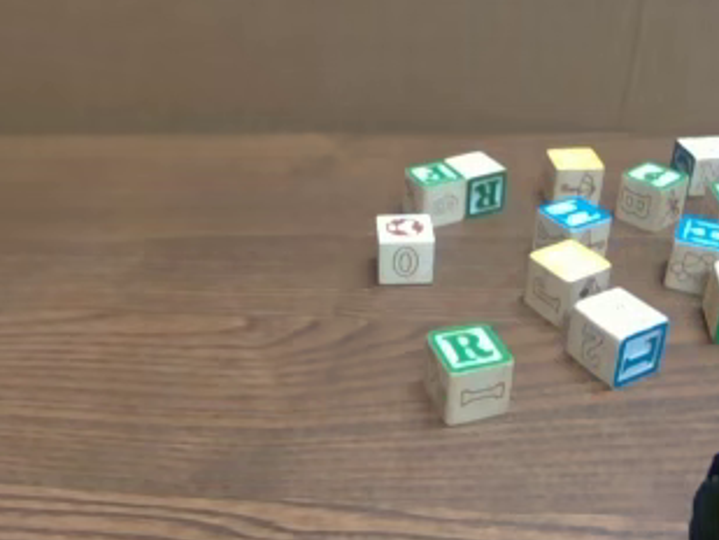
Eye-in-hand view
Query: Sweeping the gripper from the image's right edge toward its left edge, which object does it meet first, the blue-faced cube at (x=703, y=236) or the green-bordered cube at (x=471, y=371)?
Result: the blue-faced cube
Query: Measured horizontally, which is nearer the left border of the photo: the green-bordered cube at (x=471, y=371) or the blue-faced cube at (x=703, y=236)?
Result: the green-bordered cube
